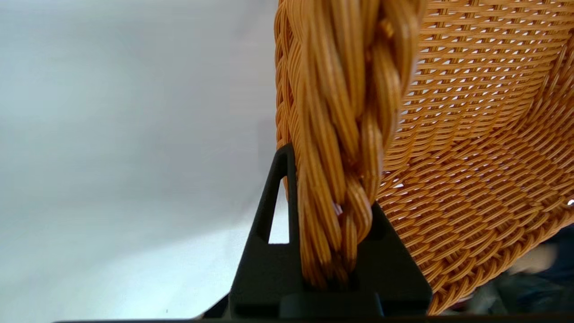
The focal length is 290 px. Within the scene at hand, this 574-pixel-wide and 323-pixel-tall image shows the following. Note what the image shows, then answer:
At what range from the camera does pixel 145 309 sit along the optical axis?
10.10 inches

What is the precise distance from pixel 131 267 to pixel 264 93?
6.88 inches

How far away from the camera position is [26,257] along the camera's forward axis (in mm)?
187

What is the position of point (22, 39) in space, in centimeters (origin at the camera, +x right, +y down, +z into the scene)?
(-13.2, -6.2, 14.1)

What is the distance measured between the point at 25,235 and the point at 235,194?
5.47 inches

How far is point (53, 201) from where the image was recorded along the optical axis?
0.180 m

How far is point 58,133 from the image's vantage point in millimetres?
166

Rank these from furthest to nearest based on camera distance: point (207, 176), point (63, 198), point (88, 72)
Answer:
point (207, 176) → point (63, 198) → point (88, 72)

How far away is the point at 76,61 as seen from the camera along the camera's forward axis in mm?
155

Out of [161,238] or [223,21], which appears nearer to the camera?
[223,21]

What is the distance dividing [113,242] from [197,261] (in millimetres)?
75

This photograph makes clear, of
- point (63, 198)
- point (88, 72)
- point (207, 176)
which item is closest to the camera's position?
point (88, 72)

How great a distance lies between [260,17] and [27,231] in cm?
20.3

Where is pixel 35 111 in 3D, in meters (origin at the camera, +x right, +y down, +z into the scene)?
(-0.139, -0.029, 0.156)

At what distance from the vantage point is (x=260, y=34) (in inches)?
7.88

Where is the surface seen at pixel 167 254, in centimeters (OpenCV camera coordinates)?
(-10.4, 7.5, 24.2)

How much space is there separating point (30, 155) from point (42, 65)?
0.172ft

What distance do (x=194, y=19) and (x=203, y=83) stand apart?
0.039m

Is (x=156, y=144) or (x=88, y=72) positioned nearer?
(x=88, y=72)

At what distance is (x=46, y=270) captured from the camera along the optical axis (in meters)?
0.197

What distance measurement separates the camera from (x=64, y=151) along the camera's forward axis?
0.171 metres

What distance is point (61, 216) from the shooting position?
187 mm

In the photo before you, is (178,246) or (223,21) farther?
(178,246)
